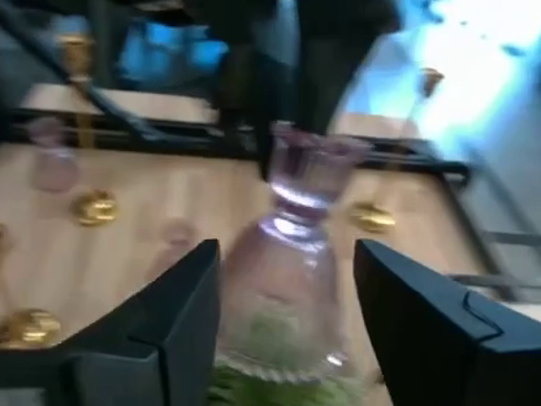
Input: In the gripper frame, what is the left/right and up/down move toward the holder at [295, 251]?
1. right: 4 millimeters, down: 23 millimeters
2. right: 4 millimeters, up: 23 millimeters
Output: 1
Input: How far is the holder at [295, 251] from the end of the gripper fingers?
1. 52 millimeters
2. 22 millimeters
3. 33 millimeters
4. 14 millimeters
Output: 1
